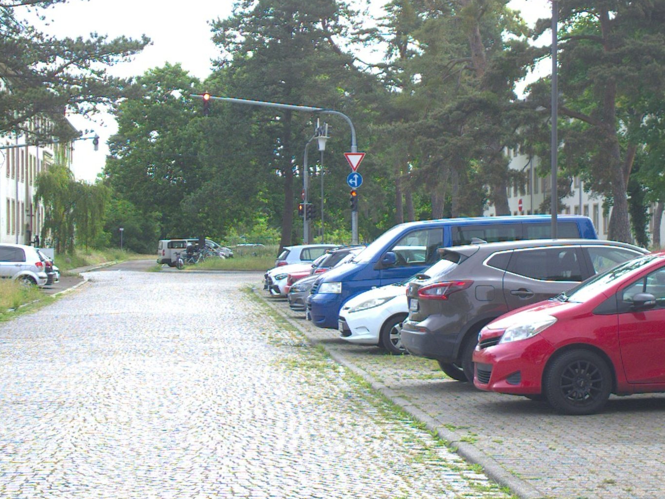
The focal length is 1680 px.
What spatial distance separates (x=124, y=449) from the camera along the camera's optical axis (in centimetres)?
1222

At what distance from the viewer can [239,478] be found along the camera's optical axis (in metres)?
10.9

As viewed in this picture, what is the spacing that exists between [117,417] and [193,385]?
3.02 m

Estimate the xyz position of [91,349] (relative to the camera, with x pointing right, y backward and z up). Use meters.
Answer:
(-3.39, -23.61, -1.39)

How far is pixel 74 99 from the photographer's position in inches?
2607

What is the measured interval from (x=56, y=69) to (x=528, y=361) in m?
56.6

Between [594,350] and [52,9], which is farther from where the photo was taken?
[52,9]

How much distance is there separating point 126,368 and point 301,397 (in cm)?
374

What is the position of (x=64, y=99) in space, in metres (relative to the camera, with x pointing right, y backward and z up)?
(-10.63, -66.36, 5.89)

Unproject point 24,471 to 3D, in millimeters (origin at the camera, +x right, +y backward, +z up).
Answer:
(-2034, -11047, -1458)

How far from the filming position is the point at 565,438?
44.6ft

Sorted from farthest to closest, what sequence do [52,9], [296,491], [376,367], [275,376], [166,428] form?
[52,9] > [376,367] > [275,376] > [166,428] > [296,491]

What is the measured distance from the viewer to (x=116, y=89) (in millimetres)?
67556

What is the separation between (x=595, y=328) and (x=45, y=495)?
6518 millimetres

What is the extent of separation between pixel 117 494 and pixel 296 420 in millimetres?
4522

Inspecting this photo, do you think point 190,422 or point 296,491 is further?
point 190,422

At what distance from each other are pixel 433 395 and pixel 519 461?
18.0 feet

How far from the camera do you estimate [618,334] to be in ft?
49.4

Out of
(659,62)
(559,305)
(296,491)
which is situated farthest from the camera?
(659,62)

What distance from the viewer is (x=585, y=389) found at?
15.0 m

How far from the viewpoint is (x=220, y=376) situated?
19.0 m

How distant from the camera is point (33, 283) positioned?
152 ft

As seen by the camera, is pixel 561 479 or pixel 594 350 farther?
pixel 594 350
